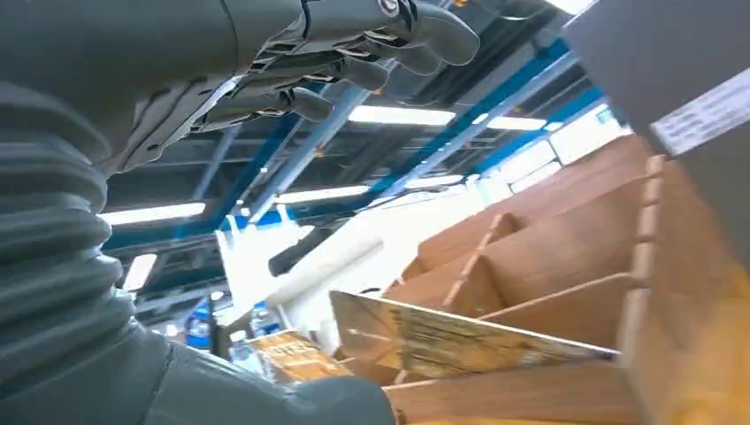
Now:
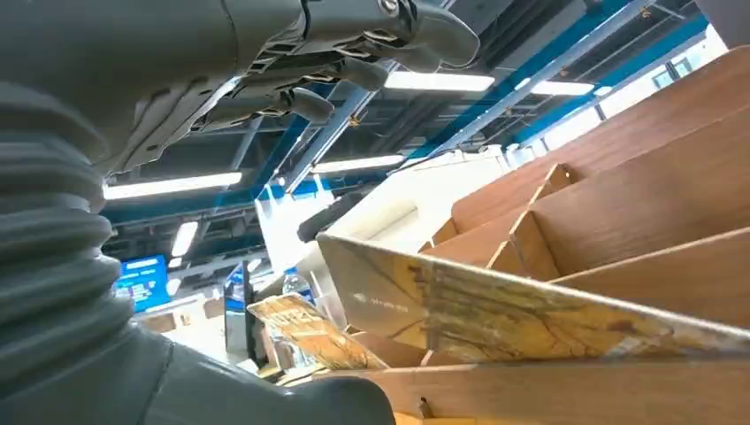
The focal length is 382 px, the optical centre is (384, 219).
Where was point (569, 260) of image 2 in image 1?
[510, 295]
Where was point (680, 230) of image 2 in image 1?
[588, 271]
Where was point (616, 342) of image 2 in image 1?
[523, 355]
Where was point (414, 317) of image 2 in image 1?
[393, 345]
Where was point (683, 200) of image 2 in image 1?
[588, 249]
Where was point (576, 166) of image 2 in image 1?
[517, 216]
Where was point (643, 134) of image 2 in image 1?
[563, 194]
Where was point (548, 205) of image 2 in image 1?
[495, 251]
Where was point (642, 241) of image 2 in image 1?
[563, 279]
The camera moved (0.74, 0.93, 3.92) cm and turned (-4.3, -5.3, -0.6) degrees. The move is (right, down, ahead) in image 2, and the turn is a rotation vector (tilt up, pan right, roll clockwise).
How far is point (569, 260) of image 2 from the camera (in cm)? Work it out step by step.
Same point in image 1: (510, 295)
Lens distortion: small
With the camera's turn undone = (510, 295) rotated by (4.3, 5.3, 0.6) degrees = (548, 269)
Shift in x = 548 - 569 = -21 px
Pixels from centre = 548 - 384 = 164 px
Depth = (focal length * move right - pixels from centre * move ahead) / shift = (382 * 0.74 - 164 * 3.92) / (-21) = (282.68 - 642.88) / (-21) = -360.2 / (-21) = 17.2 cm
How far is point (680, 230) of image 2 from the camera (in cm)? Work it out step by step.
Same point in image 1: (588, 271)
Lens distortion: small
With the camera's turn undone = (588, 271) rotated by (4.3, 5.3, 0.6) degrees = (634, 247)
Shift in x = 634 - 680 = -46 px
Pixels from centre = 634 - 384 = 250 px
Depth = (focal length * move right - pixels from centre * move ahead) / shift = (382 * 0.74 - 250 * 3.92) / (-46) = (282.68 - 980) / (-46) = -697.32 / (-46) = 15.2 cm
